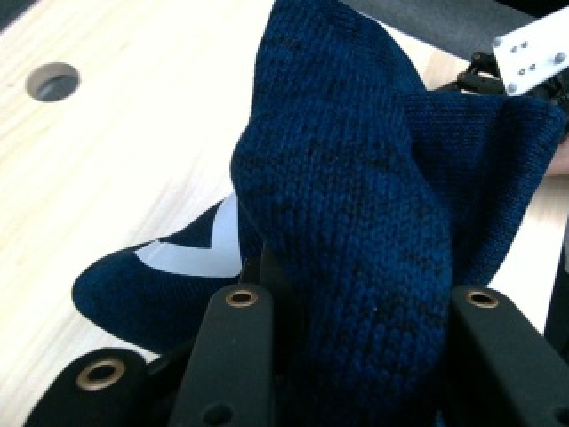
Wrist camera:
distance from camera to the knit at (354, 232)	7.3 cm
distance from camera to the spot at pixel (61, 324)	30.6 cm
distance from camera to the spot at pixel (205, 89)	39.8 cm
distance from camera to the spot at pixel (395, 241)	7.3 cm
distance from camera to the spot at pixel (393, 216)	7.6 cm
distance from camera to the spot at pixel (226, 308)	7.3 cm
